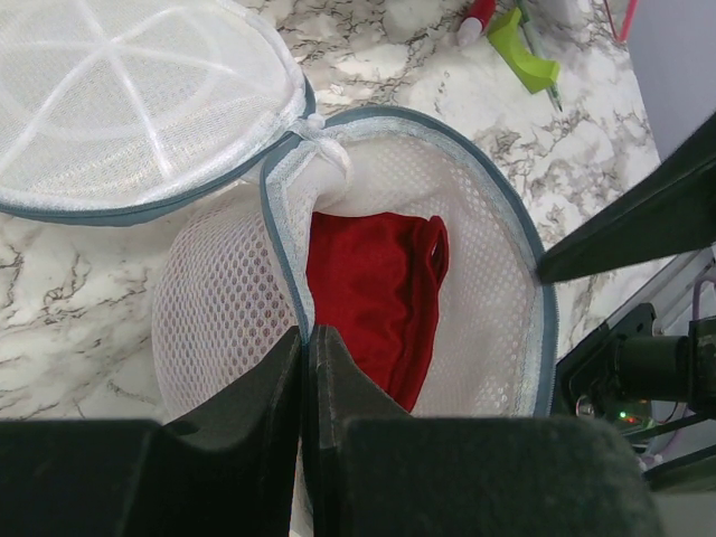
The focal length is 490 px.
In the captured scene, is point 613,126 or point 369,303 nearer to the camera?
point 369,303

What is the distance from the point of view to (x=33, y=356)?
0.207 metres

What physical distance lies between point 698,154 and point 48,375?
10.15 inches

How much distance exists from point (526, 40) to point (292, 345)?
1.562ft

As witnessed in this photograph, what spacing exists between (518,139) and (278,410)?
434 millimetres

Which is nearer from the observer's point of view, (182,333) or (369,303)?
(182,333)

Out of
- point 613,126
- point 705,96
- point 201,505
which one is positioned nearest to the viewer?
point 201,505

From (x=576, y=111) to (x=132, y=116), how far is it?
1.600 ft

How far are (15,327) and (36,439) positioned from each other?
0.708 feet

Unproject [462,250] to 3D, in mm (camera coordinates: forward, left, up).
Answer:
(236, -50, 9)

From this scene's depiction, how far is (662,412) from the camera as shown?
1.751 feet

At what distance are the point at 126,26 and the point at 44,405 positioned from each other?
0.170 meters

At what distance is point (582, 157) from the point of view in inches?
20.75

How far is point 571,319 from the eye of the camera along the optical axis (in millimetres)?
474

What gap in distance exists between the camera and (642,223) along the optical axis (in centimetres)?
15.2

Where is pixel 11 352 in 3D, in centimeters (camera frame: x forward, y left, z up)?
(20.2, 15.2, -3.7)

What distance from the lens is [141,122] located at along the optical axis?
18.3 cm

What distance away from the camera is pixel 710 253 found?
0.698 meters

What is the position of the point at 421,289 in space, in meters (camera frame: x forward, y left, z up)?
(0.244, -0.031, -0.010)

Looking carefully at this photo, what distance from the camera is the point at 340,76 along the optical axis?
0.337 m

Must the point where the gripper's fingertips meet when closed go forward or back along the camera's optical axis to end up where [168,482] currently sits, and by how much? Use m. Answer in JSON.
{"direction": "back", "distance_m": 0.115}

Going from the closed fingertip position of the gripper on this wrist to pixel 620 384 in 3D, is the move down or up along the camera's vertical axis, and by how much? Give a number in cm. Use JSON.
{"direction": "down", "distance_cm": 9.4}

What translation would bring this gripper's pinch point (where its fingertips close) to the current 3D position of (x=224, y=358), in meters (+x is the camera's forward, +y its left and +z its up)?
(0.013, 0.030, -0.010)

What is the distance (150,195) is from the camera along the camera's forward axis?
17.3 centimetres

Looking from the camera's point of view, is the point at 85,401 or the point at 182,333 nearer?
the point at 182,333

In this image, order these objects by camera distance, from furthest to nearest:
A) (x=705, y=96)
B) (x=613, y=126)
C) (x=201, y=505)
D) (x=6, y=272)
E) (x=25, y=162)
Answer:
1. (x=705, y=96)
2. (x=613, y=126)
3. (x=6, y=272)
4. (x=25, y=162)
5. (x=201, y=505)

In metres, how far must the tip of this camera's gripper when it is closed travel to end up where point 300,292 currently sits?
0.014
